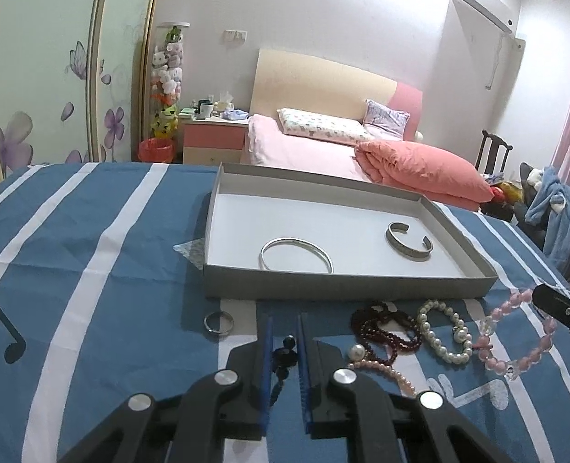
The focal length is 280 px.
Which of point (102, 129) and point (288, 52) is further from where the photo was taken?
point (288, 52)

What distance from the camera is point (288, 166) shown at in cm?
133.6

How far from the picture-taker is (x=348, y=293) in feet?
0.751

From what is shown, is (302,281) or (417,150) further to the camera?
(417,150)

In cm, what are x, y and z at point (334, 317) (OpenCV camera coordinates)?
(4.1, 7.1, 22.2)

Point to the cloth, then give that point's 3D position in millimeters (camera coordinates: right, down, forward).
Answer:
(80,276), at (-182, 36, 199)

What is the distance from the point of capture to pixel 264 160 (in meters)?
1.348

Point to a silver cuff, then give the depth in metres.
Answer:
(409,240), 0.353 metres

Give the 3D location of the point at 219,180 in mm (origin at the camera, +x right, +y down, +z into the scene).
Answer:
(-85, -68, 359)

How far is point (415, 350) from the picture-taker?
0.205 meters

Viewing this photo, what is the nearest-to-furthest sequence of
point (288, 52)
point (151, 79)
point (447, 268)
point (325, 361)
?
1. point (325, 361)
2. point (447, 268)
3. point (151, 79)
4. point (288, 52)

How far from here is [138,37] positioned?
145.1cm

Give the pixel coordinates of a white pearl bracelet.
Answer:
(446,328)

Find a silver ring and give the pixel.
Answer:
(219,322)

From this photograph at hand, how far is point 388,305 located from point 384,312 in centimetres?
1.6

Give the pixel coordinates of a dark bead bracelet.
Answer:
[285, 355]

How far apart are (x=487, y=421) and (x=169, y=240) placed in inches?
13.35

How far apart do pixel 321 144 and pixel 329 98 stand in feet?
1.951

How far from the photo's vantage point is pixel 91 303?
0.591ft

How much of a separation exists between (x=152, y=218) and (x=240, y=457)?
0.830ft

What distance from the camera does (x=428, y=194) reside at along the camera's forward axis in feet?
4.169

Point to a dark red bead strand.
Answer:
(382, 328)

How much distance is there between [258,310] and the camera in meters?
0.214
